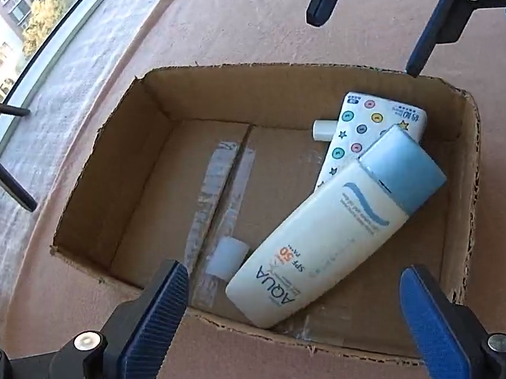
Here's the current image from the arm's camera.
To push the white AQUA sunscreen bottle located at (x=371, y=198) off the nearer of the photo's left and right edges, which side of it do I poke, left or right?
Left.
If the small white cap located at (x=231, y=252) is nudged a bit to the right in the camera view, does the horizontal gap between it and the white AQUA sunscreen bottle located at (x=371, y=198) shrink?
Yes.
